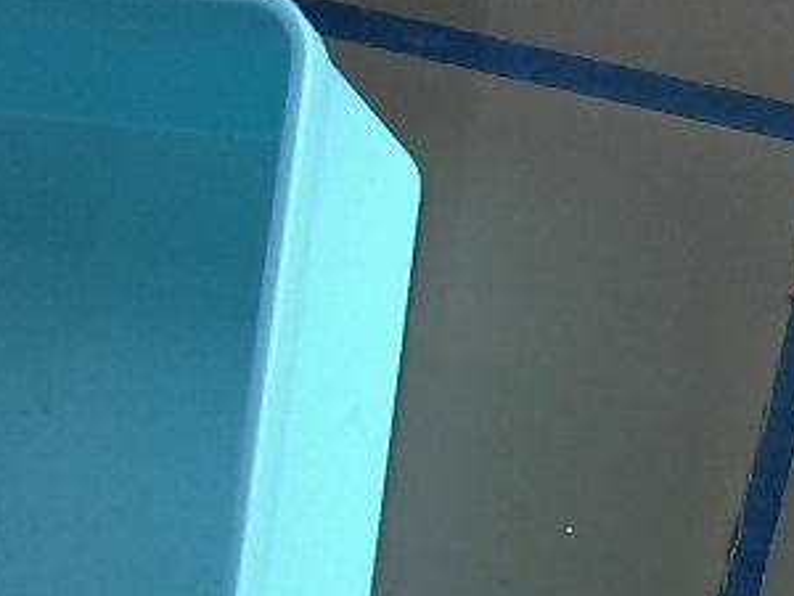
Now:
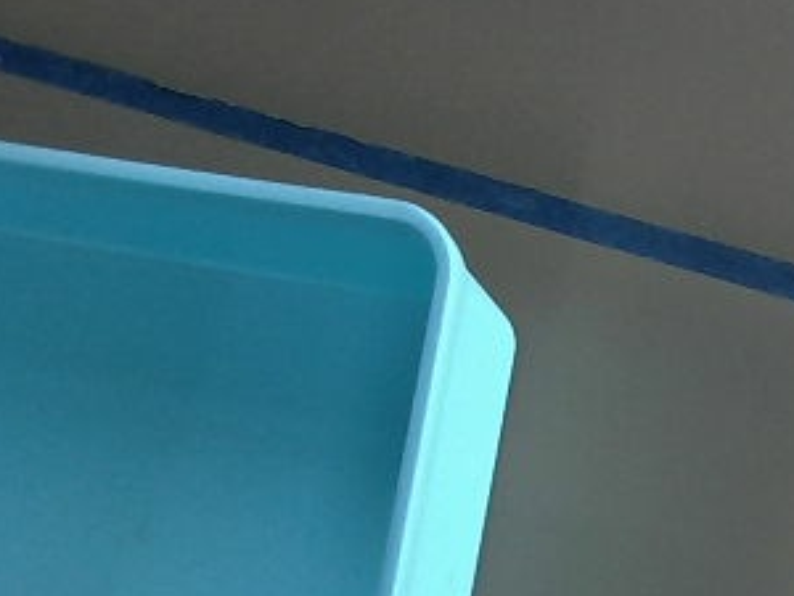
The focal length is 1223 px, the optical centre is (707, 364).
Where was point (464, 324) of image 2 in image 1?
[353, 134]
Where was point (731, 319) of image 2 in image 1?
[656, 147]
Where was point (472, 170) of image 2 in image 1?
[376, 8]
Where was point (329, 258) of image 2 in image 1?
[220, 91]
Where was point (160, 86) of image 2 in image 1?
out of view
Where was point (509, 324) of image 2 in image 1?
[422, 163]
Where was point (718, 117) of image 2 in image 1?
out of view
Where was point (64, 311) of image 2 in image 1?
out of view
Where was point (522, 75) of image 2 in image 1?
out of view
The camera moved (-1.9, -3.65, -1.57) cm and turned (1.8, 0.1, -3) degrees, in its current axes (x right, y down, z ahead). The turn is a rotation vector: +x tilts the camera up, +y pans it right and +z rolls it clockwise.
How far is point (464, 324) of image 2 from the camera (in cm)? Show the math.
Same point in image 1: (353, 134)
Lens distortion: small
Without the rotation = (353, 134) rotated by (-1.8, -0.1, 3) degrees = (364, 155)
Disparity in y = 155 - 324 = -169 px
Pixels from centre = 155 - 364 = -209 px
Depth = (focal length * move down - pixels from centre * move ahead) / disparity = (1223 * (-3.65) - (-209) * (-1.57)) / (-169) = (-4463.95 - 328.13) / (-169) = -4792.08 / (-169) = 28.4 cm
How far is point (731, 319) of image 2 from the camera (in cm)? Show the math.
Same point in image 1: (656, 147)
Lens distortion: small
Without the rotation = (656, 147) rotated by (-1.8, -0.1, 3) degrees = (664, 184)
Disparity in y = 184 - 319 = -135 px
Pixels from centre = 184 - 364 = -180 px
Depth = (focal length * move down - pixels from centre * move ahead) / disparity = (1223 * (-3.65) - (-180) * (-1.57)) / (-135) = (-4463.95 - 282.6) / (-135) = -4746.55 / (-135) = 35.2 cm
